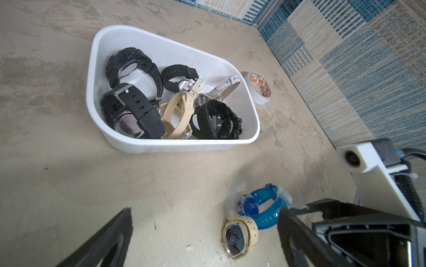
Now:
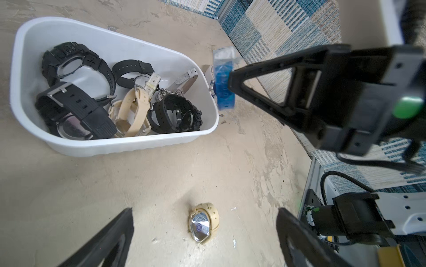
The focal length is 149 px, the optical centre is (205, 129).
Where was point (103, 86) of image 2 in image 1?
[151, 88]
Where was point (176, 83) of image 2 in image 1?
[217, 89]
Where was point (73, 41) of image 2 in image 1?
[133, 46]
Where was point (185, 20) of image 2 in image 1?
[225, 27]
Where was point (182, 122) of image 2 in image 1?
[221, 129]
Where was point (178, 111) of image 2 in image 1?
[219, 117]
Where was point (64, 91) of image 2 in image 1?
[127, 91]
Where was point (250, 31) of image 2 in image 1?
[291, 38]
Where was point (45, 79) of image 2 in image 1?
[107, 79]
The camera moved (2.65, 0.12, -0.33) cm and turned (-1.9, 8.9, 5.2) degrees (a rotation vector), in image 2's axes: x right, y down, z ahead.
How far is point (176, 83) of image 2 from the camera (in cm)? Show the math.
Same point in image 1: (217, 89)
Lens distortion: small
With the camera's turn undone = (217, 89) rotated by (1.9, -8.9, -5.2) degrees = (190, 84)
Parallax in x = 190 - 176 = 14 px
Pixels from centre = 190 - 205 = -15 px
Depth = (focal length * move right - pixels from centre * move ahead) / parallax = (149 * 2.65 - (-15) * (-0.33)) / 14 = (394.85 - 4.95) / 14 = 389.9 / 14 = 27.8 cm
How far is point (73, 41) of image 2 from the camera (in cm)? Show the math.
Same point in image 1: (133, 46)
Lens distortion: small, but non-square pixels can throw off triangulation
Depth by eye: about 19.5 cm
